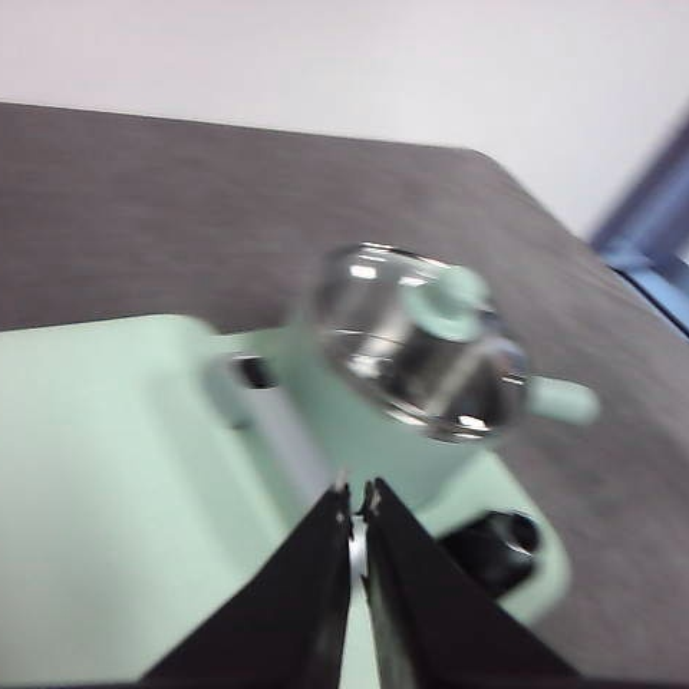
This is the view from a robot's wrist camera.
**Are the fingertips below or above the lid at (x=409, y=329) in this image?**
below

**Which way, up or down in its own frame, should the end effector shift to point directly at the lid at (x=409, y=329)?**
down

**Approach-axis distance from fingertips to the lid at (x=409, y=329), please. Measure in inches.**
10 inches

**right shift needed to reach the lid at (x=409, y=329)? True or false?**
true

